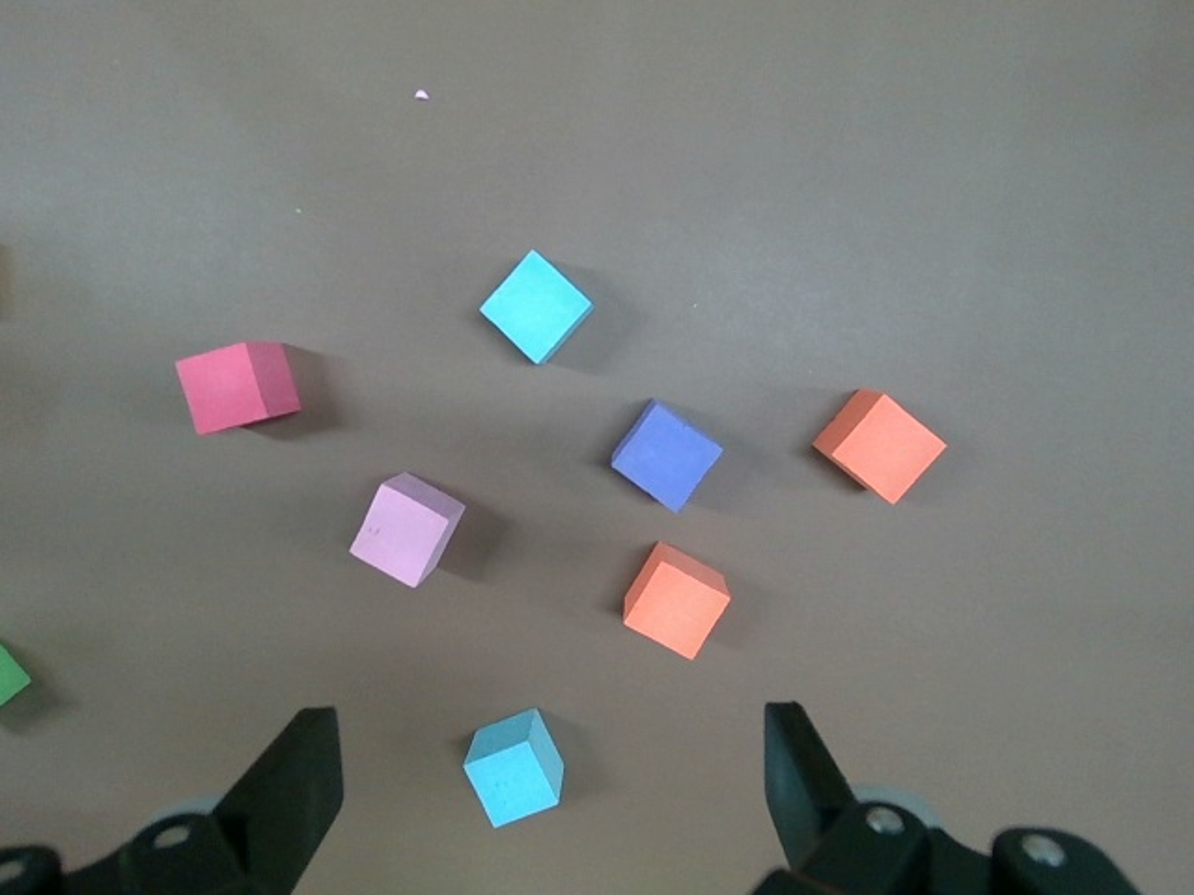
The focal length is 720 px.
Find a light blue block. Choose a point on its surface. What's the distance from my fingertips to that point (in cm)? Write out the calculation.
Where the fingertips would meet: pixel (553, 713), depth ≈ 16.4 cm
Light blue block: pixel (513, 765), depth ≈ 58.2 cm
Ahead = object depth - fingertip depth = 58.2 - 16.4 = 41.8 cm
Right of the fingertips ≈ -6.0 cm
Down from the fingertips ≈ 19.5 cm
Total distance = √(ahead² + right² + down²) = √(41.8² + (-6.0)² + 19.5²) = 46.5 cm
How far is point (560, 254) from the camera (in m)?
0.581
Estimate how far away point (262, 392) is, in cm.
55.0
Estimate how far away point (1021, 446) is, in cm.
58.0
